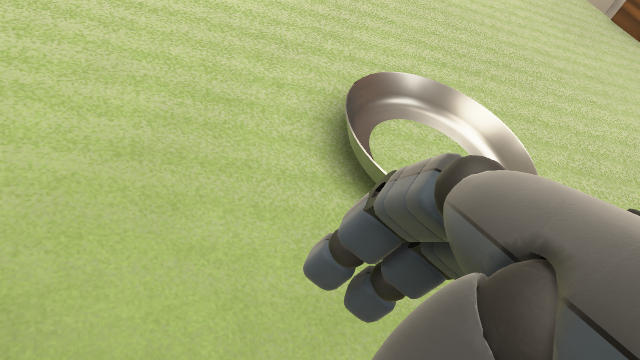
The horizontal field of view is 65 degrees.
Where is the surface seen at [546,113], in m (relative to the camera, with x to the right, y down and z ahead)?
(0.387, -0.114, 0.862)

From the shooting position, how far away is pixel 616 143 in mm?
876

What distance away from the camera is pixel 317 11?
831 millimetres

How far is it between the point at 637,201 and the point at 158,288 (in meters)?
0.71

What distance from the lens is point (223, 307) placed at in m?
0.41

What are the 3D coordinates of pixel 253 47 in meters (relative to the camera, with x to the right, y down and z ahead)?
(-0.091, -0.181, 0.688)

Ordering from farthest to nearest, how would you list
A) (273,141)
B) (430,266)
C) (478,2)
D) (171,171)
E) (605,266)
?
(478,2) → (273,141) → (171,171) → (430,266) → (605,266)

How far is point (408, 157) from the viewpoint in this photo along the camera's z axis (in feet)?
2.08

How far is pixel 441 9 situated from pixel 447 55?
196 millimetres

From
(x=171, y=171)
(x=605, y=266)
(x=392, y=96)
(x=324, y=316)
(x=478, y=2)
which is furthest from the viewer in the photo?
(x=478, y=2)

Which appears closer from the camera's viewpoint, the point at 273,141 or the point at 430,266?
the point at 430,266

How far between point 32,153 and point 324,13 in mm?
532

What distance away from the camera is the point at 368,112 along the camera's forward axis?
665mm

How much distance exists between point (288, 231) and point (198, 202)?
0.291 feet

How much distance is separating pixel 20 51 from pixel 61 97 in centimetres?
8.0

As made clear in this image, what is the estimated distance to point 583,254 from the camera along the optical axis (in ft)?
0.21

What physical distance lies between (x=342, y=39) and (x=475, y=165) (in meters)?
0.71

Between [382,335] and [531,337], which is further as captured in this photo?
[382,335]

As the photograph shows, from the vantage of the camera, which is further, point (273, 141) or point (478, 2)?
point (478, 2)

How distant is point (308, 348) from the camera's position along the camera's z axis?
0.41m

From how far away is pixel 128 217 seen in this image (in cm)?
43.3

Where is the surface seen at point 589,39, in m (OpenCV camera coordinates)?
(0.661, -0.344, 1.238)

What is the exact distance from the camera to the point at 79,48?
22.16 inches
